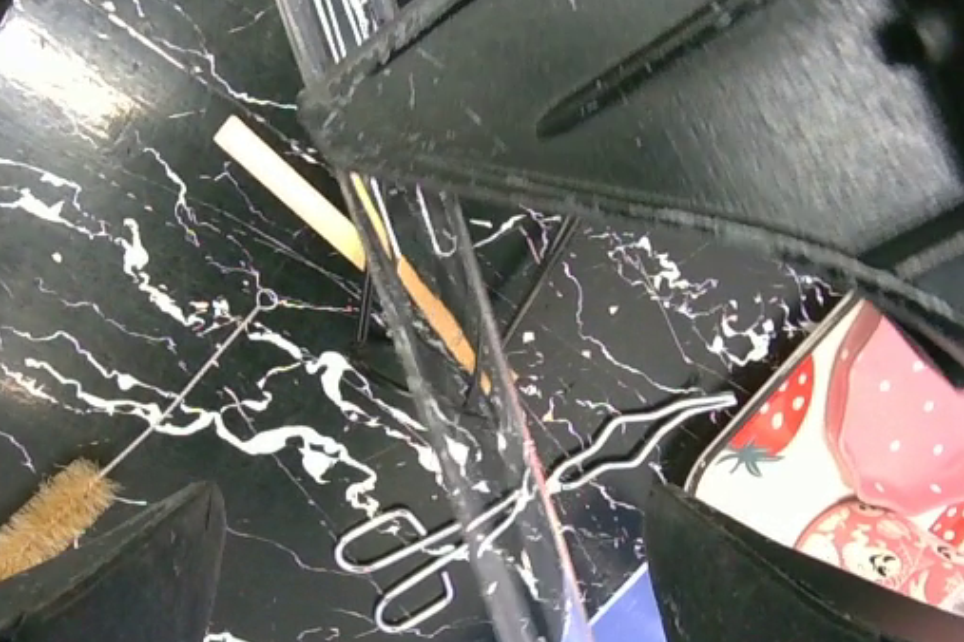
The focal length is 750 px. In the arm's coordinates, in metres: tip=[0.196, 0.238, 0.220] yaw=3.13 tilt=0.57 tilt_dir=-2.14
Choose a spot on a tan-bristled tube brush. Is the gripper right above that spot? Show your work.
Tan-bristled tube brush: at (71, 500)
Where the gripper would land: (286, 272)
Gap right in the picture ≈ -0.103 m
Gap up in the picture ≈ -0.089 m
Picture right, in the arm's axes = (cos(yaw), sin(yaw)) = (cos(3.13), sin(3.13)) = (-1.000, 0.012)
Picture up, in the arm's axes = (-sin(yaw), cos(yaw)) = (-0.012, -1.000)
Move = gap right · picture right + gap up · picture up = -0.103 · (-1.000, 0.012) + (-0.089) · (-0.012, -1.000) = (0.104, 0.088) m
Target = tip + move = (0.196, 0.238) + (0.104, 0.088) = (0.300, 0.326) m
Distance to move = √(0.104² + 0.088²) = 0.136 m
Lined up (within 0.02 m)? 0.136 ≥ 0.02, so no
